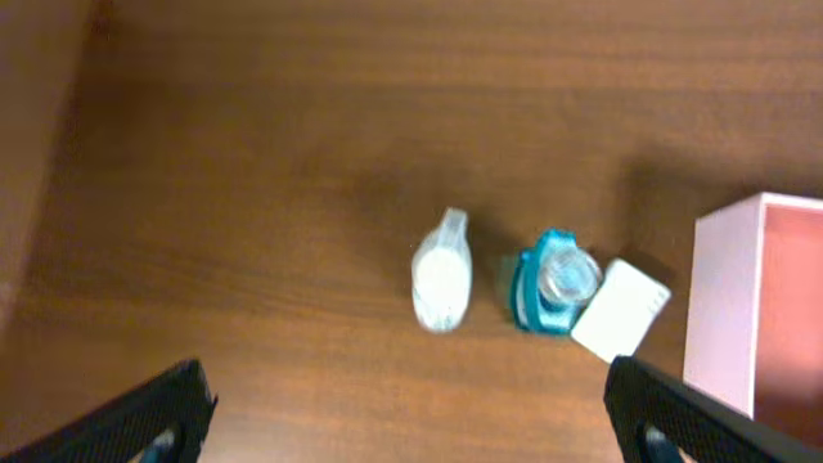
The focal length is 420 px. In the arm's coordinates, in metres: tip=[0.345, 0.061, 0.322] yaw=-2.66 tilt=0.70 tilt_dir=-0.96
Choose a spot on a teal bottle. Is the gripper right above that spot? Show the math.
Teal bottle: at (553, 281)
Going straight down, the gripper lands at: (448, 343)
Offset right in the image ≈ 0.070 m
Offset up in the image ≈ 0.041 m
Image right, in the arm's axes = (cos(yaw), sin(yaw)) = (cos(-2.66), sin(-2.66)) = (-0.886, -0.463)
Image up, in the arm's axes = (-sin(yaw), cos(yaw)) = (0.463, -0.886)
Move = offset right × image right + offset up × image up = 0.070 × (-0.886, -0.463) + 0.041 × (0.463, -0.886) = (-0.043, -0.069) m
Goal = tip + move = (0.345, 0.061) + (-0.043, -0.069) = (0.302, -0.008) m
Length of the move = √((-0.043)² + (-0.069)²) = 0.081 m
Lined up (within 0.02 m)? 0.081 ≥ 0.02, so no
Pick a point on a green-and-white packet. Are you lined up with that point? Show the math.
Green-and-white packet: at (620, 309)
Going straight down, the gripper lands at: (448, 343)
Offset right in the image ≈ 0.160 m
Offset up in the image ≈ 0.032 m
Image right, in the arm's axes = (cos(yaw), sin(yaw)) = (cos(-2.66), sin(-2.66)) = (-0.886, -0.463)
Image up, in the arm's axes = (-sin(yaw), cos(yaw)) = (0.463, -0.886)
Move = offset right × image right + offset up × image up = 0.160 × (-0.886, -0.463) + 0.032 × (0.463, -0.886) = (-0.127, -0.102) m
Goal = tip + move = (0.345, 0.061) + (-0.127, -0.102) = (0.218, -0.041) m
Length of the move = √((-0.127)² + (-0.102)²) = 0.163 m
Lined up (within 0.02 m)? 0.163 ≥ 0.02, so no
